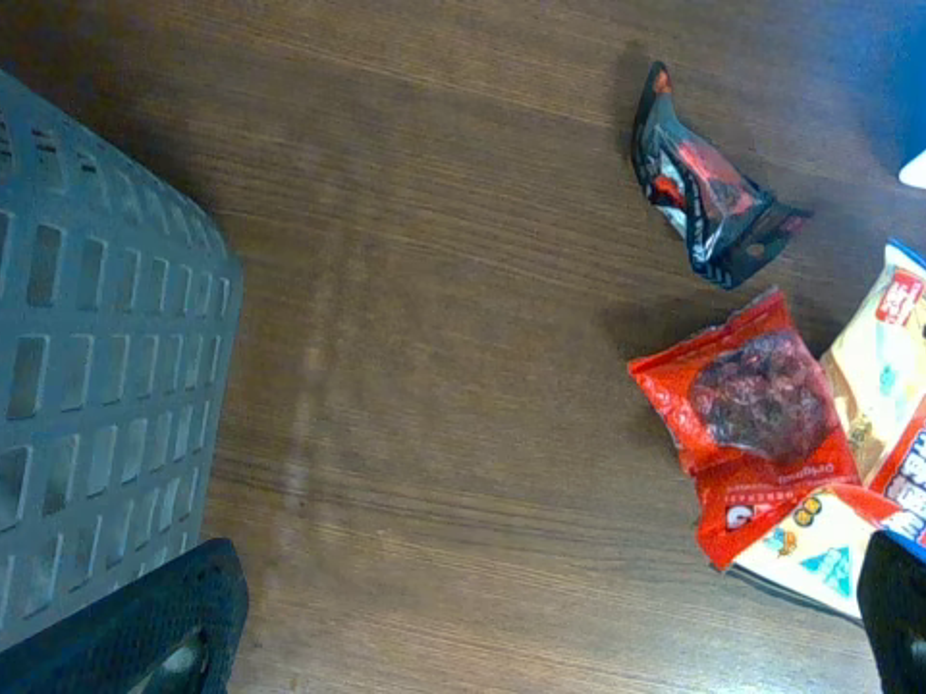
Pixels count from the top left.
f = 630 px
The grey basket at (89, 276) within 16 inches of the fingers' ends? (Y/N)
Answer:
Y.
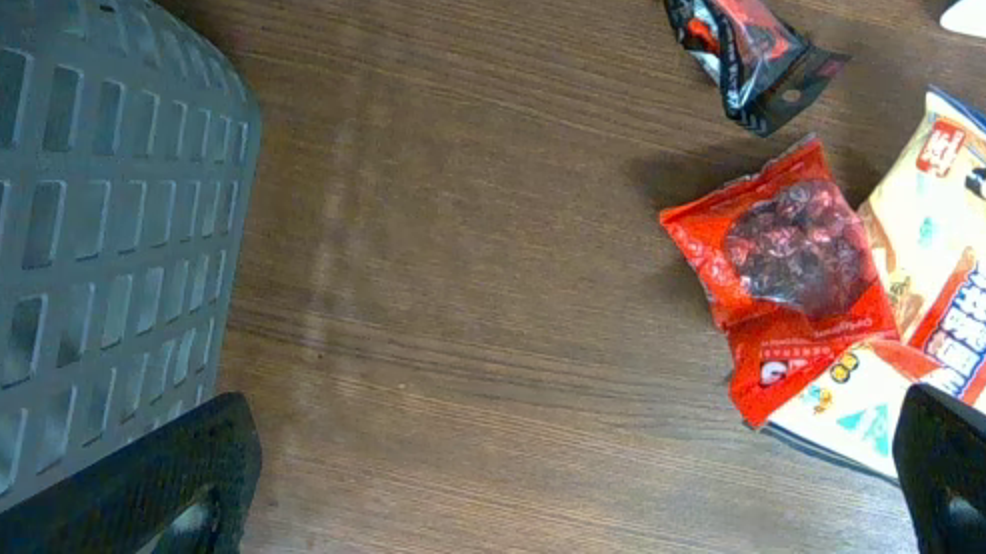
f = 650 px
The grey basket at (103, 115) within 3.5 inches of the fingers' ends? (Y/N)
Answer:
N.
